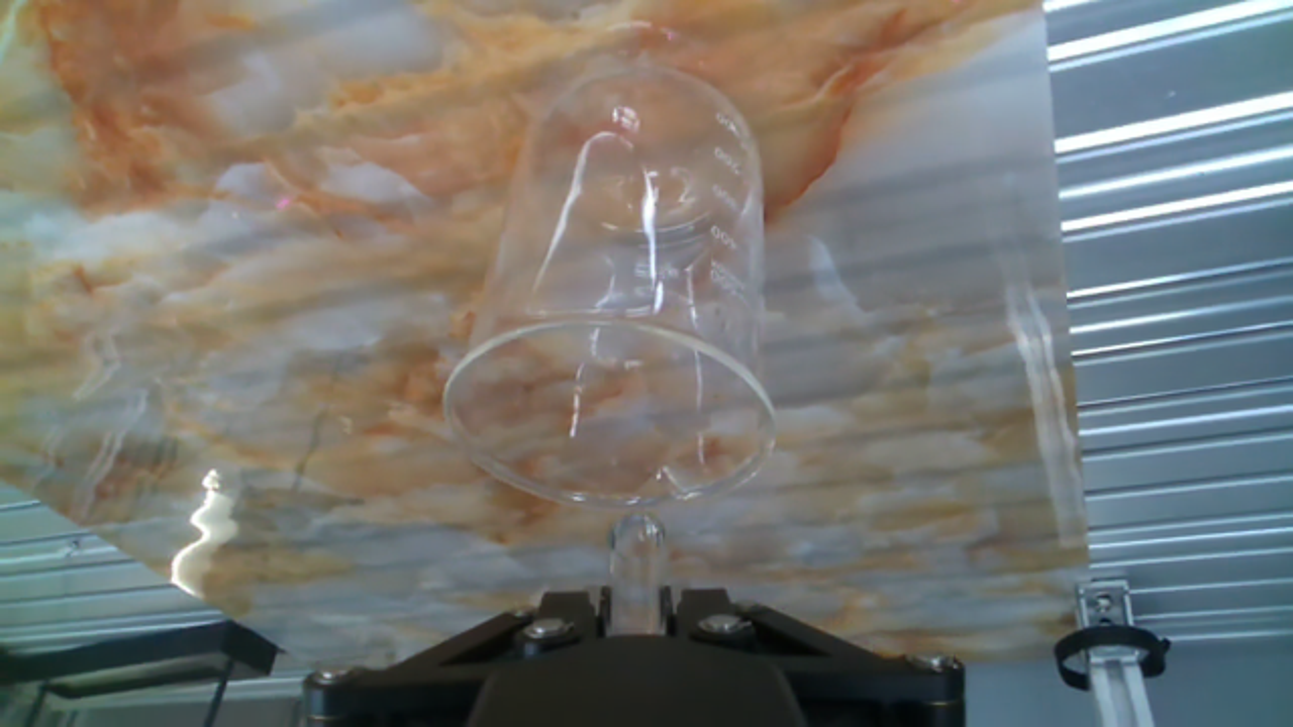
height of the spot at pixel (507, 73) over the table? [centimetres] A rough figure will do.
Roughly 0 centimetres
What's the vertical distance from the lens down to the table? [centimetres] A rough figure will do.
Roughly 27 centimetres
